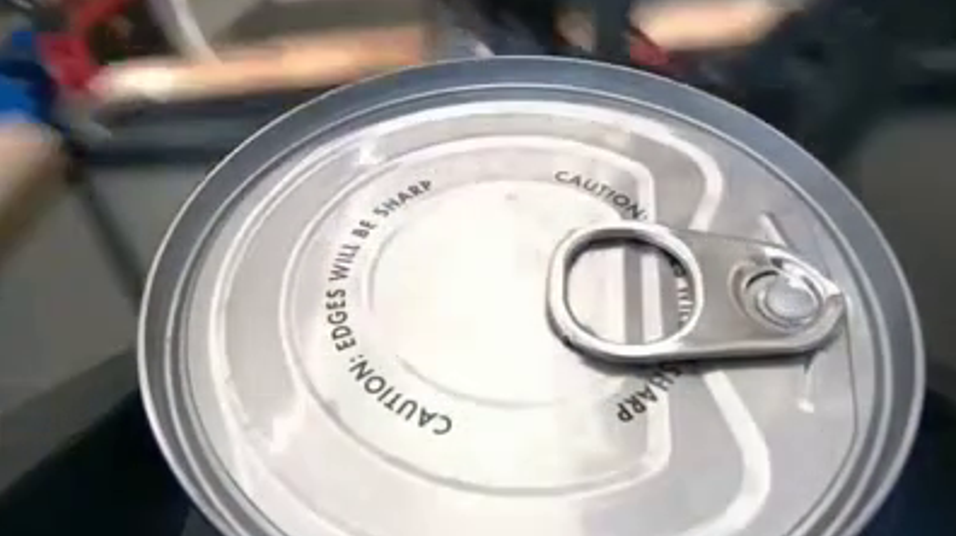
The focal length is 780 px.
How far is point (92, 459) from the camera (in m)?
0.074
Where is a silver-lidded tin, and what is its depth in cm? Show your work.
Location: (534, 356)
Endpoints: (138, 351), (923, 351)
Size in pixels = 923 - 138 = 785 px
Real size ≈ 8.4 cm
Depth = focal length × real size / size in pixels = 780 × 8.4 / 785 = 8.3 cm
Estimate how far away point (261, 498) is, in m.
0.076
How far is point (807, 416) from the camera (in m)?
0.080
